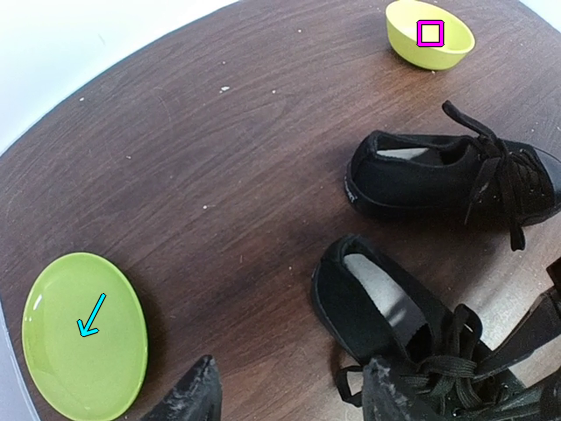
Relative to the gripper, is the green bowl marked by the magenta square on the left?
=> No.
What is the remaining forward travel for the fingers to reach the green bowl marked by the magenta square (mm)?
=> 320 millimetres.
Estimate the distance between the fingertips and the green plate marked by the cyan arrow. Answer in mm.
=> 221 millimetres.
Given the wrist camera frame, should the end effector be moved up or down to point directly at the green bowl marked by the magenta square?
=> Up.
